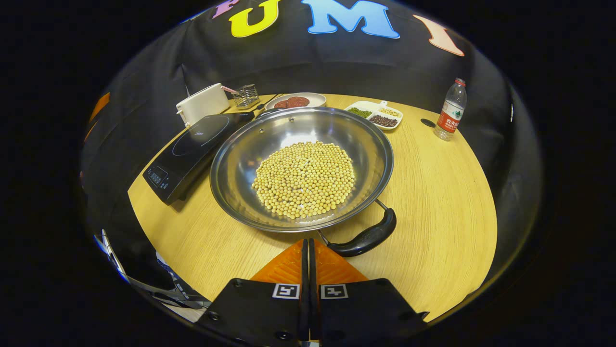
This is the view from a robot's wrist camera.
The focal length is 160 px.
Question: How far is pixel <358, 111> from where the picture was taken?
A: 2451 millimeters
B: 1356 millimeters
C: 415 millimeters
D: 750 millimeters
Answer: C

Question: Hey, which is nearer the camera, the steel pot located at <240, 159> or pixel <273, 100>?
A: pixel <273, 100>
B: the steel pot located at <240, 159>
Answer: B

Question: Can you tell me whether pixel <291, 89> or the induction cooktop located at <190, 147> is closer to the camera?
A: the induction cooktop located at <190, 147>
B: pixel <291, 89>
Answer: A

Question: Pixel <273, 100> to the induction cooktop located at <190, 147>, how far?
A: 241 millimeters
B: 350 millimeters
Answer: B

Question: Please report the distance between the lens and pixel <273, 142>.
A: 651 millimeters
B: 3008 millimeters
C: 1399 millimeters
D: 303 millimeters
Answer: D

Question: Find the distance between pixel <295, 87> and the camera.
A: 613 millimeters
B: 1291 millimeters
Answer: A

